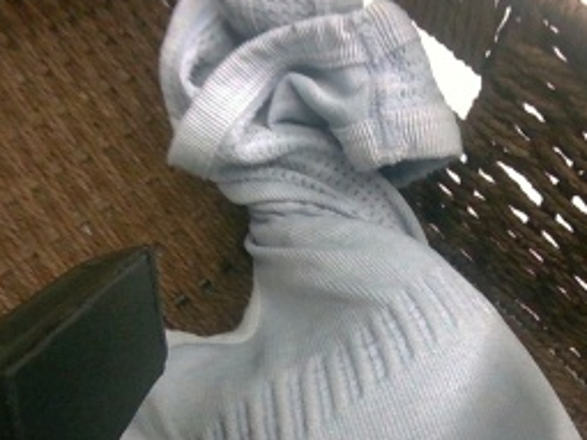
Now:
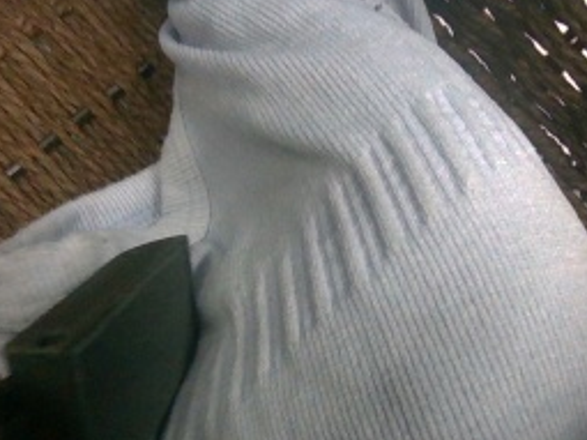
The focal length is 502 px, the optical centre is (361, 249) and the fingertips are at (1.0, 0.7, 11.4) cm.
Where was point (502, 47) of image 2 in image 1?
[478, 246]
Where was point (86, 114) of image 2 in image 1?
[183, 298]
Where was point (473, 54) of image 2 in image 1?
[460, 250]
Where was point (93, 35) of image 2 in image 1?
[192, 245]
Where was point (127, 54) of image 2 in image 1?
[214, 257]
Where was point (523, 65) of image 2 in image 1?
[494, 258]
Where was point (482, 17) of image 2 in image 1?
[461, 227]
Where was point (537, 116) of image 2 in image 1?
[510, 292]
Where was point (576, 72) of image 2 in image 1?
[528, 263]
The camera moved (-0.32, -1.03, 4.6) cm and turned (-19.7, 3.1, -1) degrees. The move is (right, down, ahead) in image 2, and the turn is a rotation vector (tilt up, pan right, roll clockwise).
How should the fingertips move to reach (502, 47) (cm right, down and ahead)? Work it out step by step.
Match in image 1: (478, 246)
Lens distortion: small
Without the rotation = (478, 246) rotated by (19.7, -3.1, 1) degrees = (457, 69)
Disparity in x = 457 - 502 = -45 px
Pixels from centre = 457 - 361 = 96 px
Depth = (focal length × move right - pixels from centre × move ahead) / disparity = (502 × (-0.32) - 96 × 4.6) / (-45) = (-160.64 - 441.6) / (-45) = -602.24 / (-45) = 13.4 cm
Right of the camera = (x - centre x) × depth / focal length = (502 - 361) × 13.4 / 502 = 3.8 cm
Down from the camera = (y - centre y) × depth / focal length = (47 - 249) × 13.4 / 502 = -5.4 cm
Offset = (right, down, depth) - fingertips = (3.8, -5.4, 13.4) - (1.0, 0.7, 11.4) = (2.8, -6.1, 2.0) cm
Is that point where the fingertips would close? no
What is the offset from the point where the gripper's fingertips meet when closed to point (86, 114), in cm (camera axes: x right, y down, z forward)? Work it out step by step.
Match in image 1: (183, 298)
Lens distortion: small
Without the rotation = (183, 298) rotated by (19.7, -3.1, 1) degrees = (147, 118)
Disparity in x = 147 - 86 = 61 px
Pixels from centre = 147 - 361 = -214 px
Depth = (focal length × move right - pixels from centre × move ahead) / disparity = (502 × (-0.32) - (-214) × 4.6) / 61 = (-160.64 - (-984.4)) / 61 = 823.76 / 61 = 13.5 cm
Right of the camera = (x - centre x) × depth / focal length = (86 - 361) × 13.5 / 502 = -7.4 cm
Down from the camera = (y - centre y) × depth / focal length = (114 - 249) × 13.5 / 502 = -3.6 cm
Offset = (right, down, depth) - fingertips = (-7.4, -3.6, 13.5) - (1.0, 0.7, 11.4) = (-8.4, -4.3, 2.1) cm
Is that point where the fingertips would close? no
